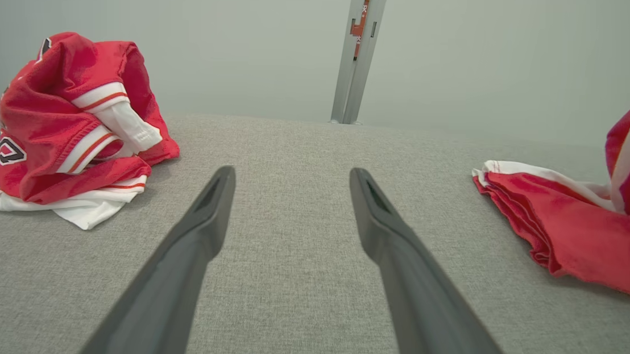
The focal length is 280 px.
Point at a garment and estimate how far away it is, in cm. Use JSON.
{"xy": [85, 138], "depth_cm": 22.9}
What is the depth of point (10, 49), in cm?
65.7
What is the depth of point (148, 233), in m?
0.236
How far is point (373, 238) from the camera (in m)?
0.084
